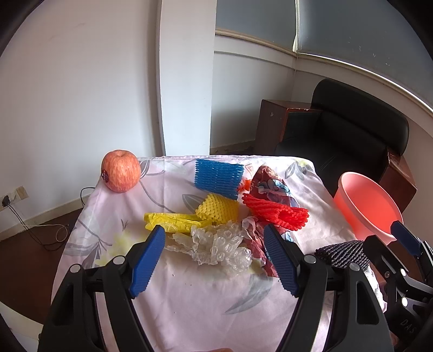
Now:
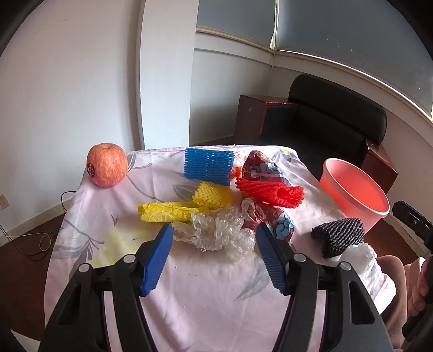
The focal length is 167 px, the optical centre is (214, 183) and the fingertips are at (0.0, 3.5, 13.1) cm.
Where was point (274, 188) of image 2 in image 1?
[275, 210]
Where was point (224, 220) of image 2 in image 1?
[222, 237]
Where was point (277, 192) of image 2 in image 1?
[278, 214]
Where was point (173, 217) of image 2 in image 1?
[176, 228]
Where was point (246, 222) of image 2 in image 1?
[246, 239]
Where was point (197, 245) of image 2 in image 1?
[194, 258]
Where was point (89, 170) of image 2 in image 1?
[104, 176]
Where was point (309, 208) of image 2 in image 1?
[318, 226]
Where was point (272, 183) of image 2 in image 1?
[275, 205]
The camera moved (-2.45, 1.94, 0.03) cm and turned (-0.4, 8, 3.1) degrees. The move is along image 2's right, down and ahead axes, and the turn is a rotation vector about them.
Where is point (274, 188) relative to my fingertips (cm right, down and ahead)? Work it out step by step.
Same point in image 1: (275, 210)
Lens distortion: small
Without the rotation = (275, 210) rotated by (0.4, -8, -3.1) degrees = (251, 205)
Disparity in x = 251 - 274 = -23 px
Pixels from centre = 251 - 214 = 37 px
Depth = (focal length · move right - pixels from centre · move ahead) / disparity = (167 · (-2.45) - 37 · 0.03) / (-23) = (-409.15 - 1.11) / (-23) = -410.26 / (-23) = 17.8 cm
Right of the camera ≈ 6.6 cm
Down from the camera ≈ 0.5 cm
From the fingertips = (right, down, depth) - fingertips = (6.6, 0.5, 17.8) - (0.0, 3.5, 13.1) = (6.6, -3.0, 4.7) cm
Would closing now pinch that exact spot? no
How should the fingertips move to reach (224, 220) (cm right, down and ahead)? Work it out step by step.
Same point in image 1: (222, 237)
Lens distortion: small
Without the rotation = (222, 237) rotated by (0.4, -8, -3.1) degrees = (202, 236)
Disparity in x = 202 - 224 = -22 px
Pixels from centre = 202 - 214 = -12 px
Depth = (focal length · move right - pixels from centre · move ahead) / disparity = (167 · (-2.45) - (-12) · 0.03) / (-22) = (-409.15 - (-0.36)) / (-22) = -408.79 / (-22) = 18.6 cm
Right of the camera = (x - centre x) · depth / focal length = (224 - 214) · 18.6 / 167 = 1.1 cm
Down from the camera = (y - centre y) · depth / focal length = (220 - 183) · 18.6 / 167 = 4.1 cm
From the fingertips = (right, down, depth) - fingertips = (1.1, 4.1, 18.6) - (0.0, 3.5, 13.1) = (1.1, 0.6, 5.5) cm
Would closing now pinch that exact spot? no
